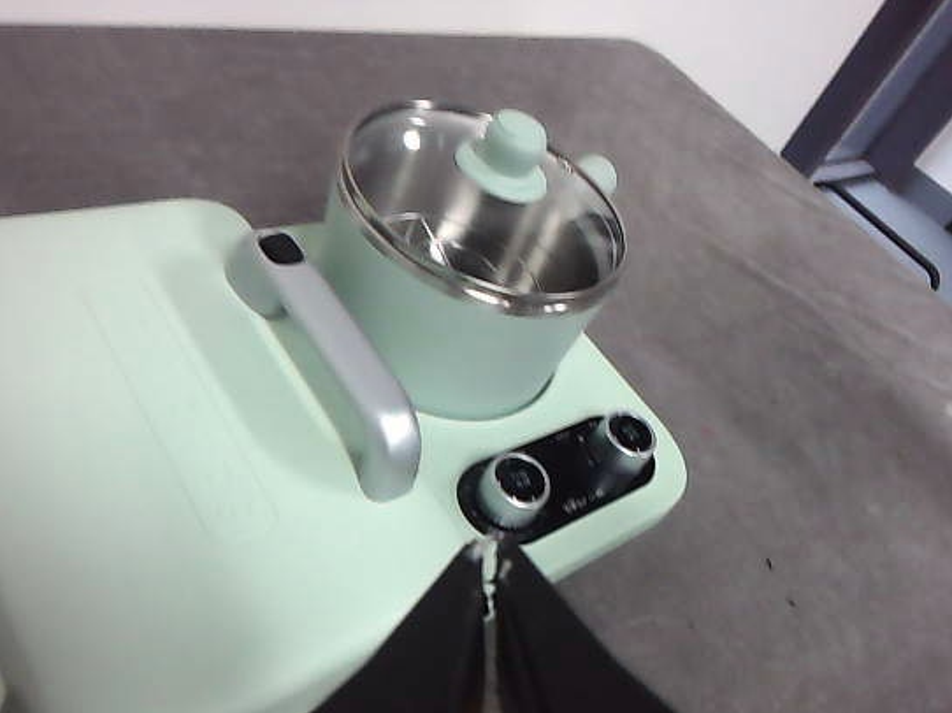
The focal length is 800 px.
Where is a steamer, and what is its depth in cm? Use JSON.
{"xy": [461, 322], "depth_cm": 37.3}
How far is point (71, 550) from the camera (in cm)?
27.8
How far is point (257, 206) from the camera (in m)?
0.564
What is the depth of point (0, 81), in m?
0.555
